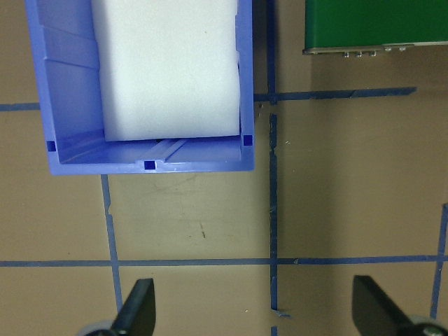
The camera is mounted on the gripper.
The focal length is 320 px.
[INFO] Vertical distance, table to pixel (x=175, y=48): 0.031 m
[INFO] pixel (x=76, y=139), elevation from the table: 0.102 m
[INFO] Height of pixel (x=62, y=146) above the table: 0.130 m
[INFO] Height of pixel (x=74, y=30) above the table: 0.077 m
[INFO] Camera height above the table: 0.436 m
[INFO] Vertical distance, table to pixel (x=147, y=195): 0.000 m
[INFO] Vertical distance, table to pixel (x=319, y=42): 0.069 m
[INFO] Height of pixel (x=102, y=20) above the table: 0.032 m
